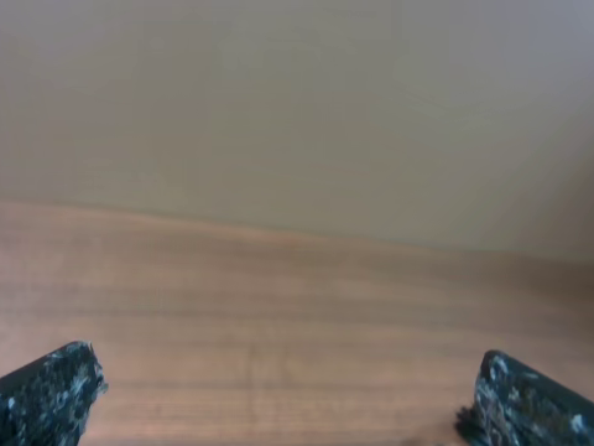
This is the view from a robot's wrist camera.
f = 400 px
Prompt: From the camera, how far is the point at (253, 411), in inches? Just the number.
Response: 12.9

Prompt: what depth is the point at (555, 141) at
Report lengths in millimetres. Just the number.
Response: 690

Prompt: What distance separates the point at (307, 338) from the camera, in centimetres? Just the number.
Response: 42.6

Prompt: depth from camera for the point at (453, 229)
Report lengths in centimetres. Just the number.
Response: 73.4

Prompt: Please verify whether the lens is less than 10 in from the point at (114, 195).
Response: No.

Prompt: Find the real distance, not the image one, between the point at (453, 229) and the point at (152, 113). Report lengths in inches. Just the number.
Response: 21.4

